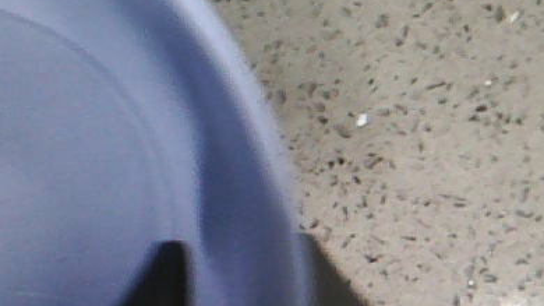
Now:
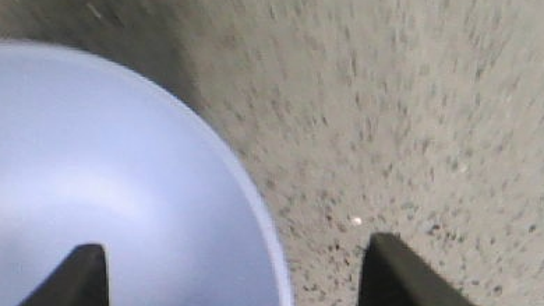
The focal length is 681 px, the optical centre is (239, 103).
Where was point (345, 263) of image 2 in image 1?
[355, 181]
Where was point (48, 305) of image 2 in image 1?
on the gripper
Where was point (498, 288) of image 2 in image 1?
out of view
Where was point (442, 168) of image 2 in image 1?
[480, 21]
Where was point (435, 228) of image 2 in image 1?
[479, 111]
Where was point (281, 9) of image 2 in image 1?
out of view
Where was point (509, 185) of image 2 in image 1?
out of view
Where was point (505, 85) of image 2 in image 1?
out of view
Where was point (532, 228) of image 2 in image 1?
out of view
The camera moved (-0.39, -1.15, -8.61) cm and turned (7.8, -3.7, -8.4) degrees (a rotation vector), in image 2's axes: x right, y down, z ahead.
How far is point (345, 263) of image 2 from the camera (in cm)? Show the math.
In image 1: (355, 181)
Lens distortion: small
Without the rotation = (355, 181) rotated by (-7.8, 3.7, 8.4) degrees = (384, 299)
Shift in x = 384 - 345 = 39 px
Pixels from centre = 384 - 239 = 145 px
Depth = (focal length · move right - pixels from centre · move ahead) / shift = (681 · (-0.39) - 145 · (-8.61)) / 39 = (-265.59 - (-1248.45)) / 39 = 982.86 / 39 = 25.2 cm
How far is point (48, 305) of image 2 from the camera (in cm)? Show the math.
In image 1: it moves with the camera, so can't triangulate
Depth by eye ≈ 9.1 cm
